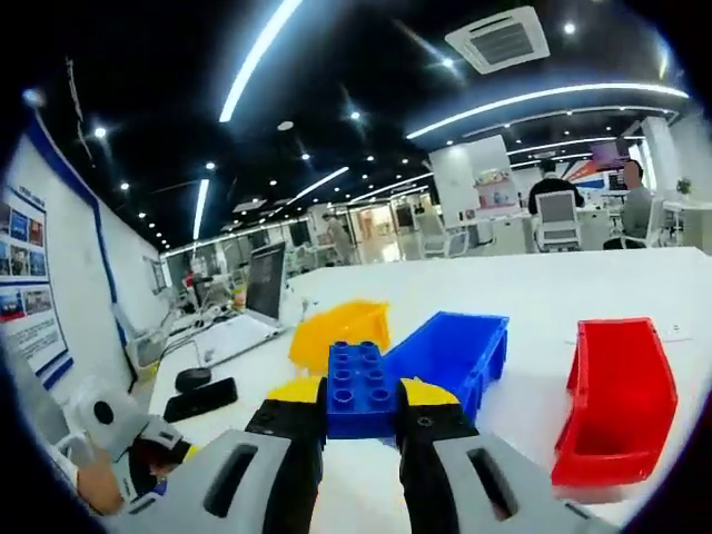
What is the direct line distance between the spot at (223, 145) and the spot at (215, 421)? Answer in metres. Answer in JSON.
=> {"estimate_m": 3.562}
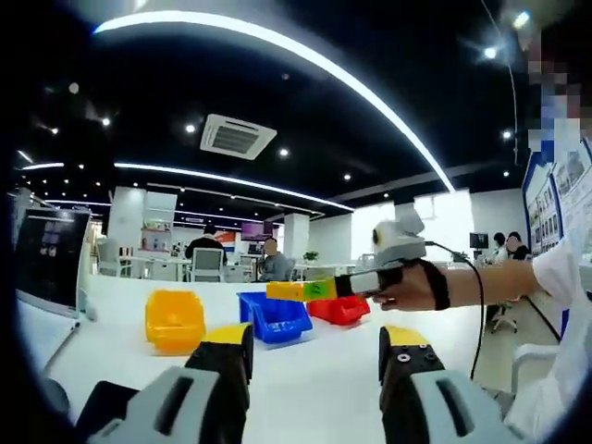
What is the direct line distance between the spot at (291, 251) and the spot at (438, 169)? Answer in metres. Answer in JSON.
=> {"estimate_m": 4.630}
